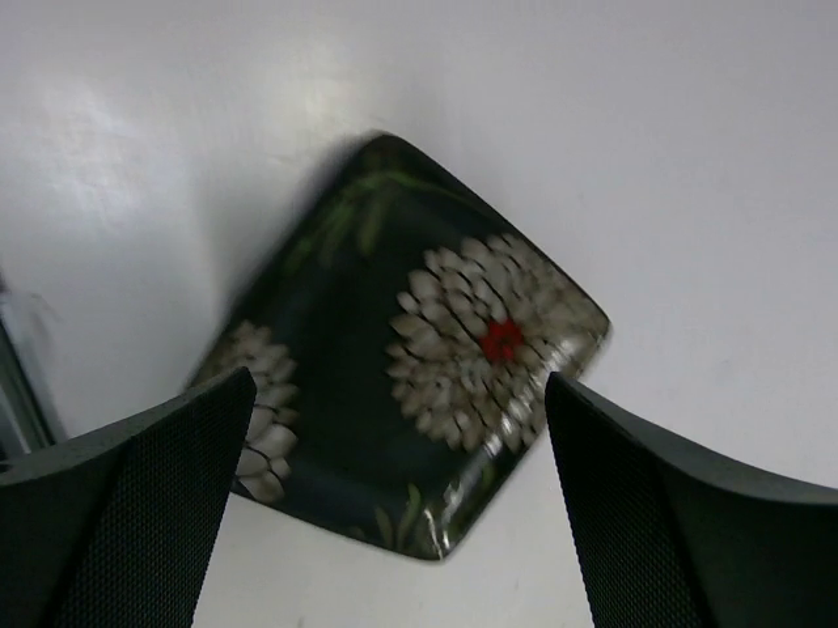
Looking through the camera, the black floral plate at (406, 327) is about 276 millimeters away.
